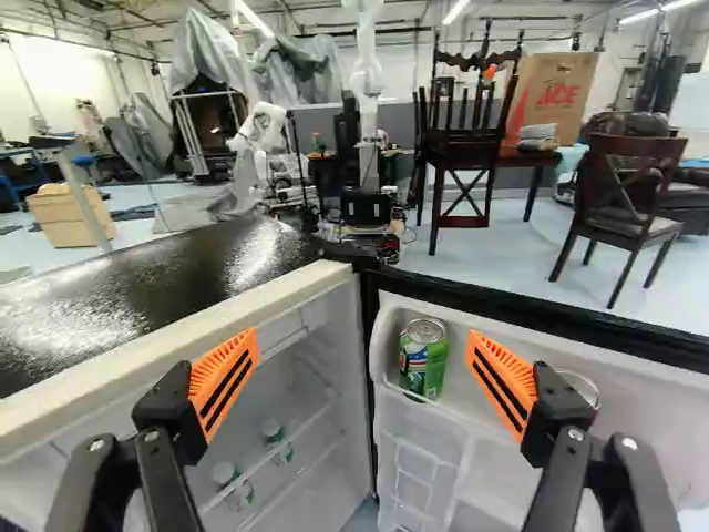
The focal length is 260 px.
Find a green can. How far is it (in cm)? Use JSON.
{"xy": [422, 340], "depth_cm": 33.6}
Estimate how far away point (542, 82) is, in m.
1.806
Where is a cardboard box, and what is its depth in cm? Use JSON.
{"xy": [555, 82], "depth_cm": 180.6}
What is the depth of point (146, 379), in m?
0.248
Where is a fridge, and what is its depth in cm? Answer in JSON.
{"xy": [439, 464], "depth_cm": 42.7}
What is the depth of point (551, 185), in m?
3.511
